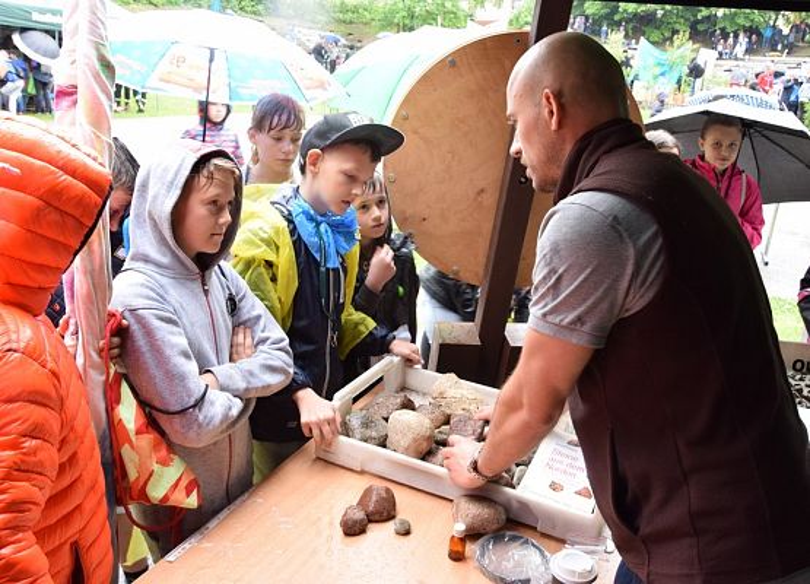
Input: Find the distance between the boy wearing black cap seen at (314, 279) and the camera.
Output: 231 cm
Input: Depth-wise, which is further back, the black baseball cap seen at (351, 133) or the umbrella seen at (212, 57)?
Output: The umbrella
Input: Please determine how far apart the black baseball cap seen at (351, 133) and the umbrella seen at (212, 57) are.
Output: 122 cm
